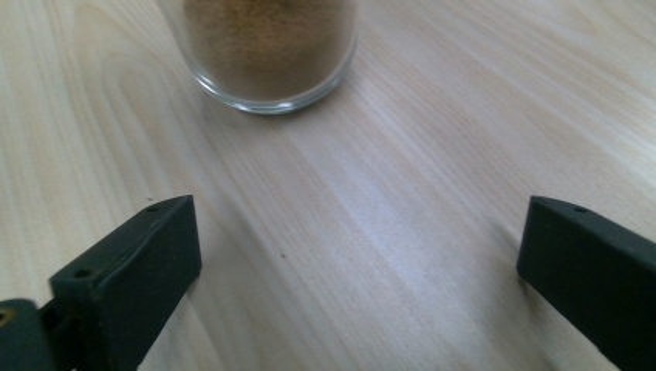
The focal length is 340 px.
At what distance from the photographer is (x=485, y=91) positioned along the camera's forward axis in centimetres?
16.9

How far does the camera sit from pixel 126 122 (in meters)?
0.158

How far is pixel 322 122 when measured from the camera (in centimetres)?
15.9

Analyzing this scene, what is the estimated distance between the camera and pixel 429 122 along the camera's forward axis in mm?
160

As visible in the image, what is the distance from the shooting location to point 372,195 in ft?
0.466

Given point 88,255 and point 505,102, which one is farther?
point 505,102

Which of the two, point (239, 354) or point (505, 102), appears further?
point (505, 102)

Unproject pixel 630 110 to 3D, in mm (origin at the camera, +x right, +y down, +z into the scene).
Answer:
(149, -37, 164)

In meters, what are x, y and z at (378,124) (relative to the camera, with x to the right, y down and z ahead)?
(0.024, -0.029, 0.159)

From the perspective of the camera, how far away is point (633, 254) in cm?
6.8

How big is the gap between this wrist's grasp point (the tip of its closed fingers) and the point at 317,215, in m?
0.029

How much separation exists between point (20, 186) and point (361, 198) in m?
0.144

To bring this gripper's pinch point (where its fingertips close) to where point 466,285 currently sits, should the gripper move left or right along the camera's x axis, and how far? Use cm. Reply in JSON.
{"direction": "right", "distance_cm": 4.3}

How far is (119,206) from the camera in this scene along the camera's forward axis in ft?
0.453

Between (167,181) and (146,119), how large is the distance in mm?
37

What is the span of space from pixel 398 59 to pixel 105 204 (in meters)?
0.155

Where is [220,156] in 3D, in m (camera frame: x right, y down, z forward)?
(-0.048, -0.013, 0.150)

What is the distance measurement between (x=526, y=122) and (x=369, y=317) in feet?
0.391

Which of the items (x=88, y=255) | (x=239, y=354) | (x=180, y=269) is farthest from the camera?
(x=239, y=354)

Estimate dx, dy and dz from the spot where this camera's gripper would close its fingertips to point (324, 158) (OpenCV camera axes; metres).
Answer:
(-0.010, -0.018, 0.038)

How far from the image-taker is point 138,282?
6.6cm

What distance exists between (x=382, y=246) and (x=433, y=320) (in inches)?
1.25

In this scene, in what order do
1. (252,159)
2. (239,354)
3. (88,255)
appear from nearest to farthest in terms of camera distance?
1. (88,255)
2. (239,354)
3. (252,159)

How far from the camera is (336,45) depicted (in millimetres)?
143

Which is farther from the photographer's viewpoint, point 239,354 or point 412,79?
point 412,79

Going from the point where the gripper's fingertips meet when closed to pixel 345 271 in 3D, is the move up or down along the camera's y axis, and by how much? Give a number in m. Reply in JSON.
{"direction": "down", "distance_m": 0.026}

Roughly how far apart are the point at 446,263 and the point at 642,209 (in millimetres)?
90
